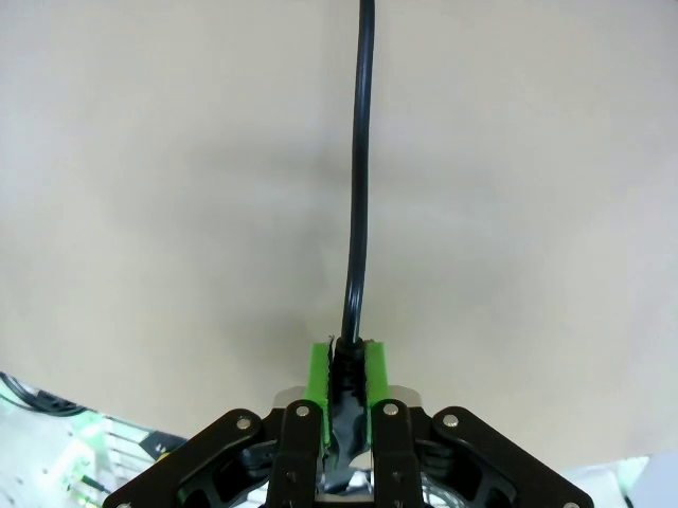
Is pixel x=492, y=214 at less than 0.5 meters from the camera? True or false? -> True.
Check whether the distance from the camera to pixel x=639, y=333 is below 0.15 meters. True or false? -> False.
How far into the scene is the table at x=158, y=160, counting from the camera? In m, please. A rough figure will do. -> 0.20
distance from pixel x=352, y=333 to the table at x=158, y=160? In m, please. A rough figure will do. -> 0.16
